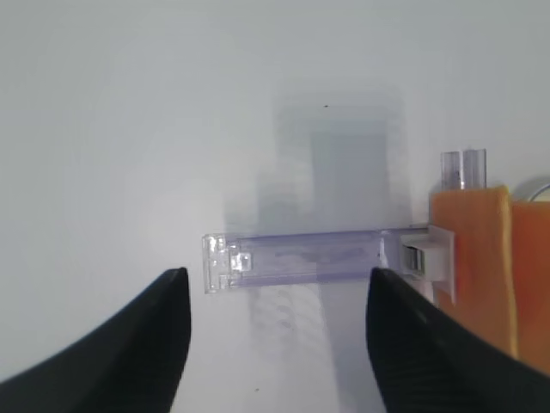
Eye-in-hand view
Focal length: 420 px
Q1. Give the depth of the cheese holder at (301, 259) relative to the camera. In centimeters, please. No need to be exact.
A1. about 29 cm

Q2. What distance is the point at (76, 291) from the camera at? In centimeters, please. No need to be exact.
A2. about 28 cm

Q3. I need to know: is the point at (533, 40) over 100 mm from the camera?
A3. yes

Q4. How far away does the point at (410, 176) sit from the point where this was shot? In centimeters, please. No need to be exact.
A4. about 29 cm

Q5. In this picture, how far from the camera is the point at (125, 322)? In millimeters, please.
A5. about 87 mm

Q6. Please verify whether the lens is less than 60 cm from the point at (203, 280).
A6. yes

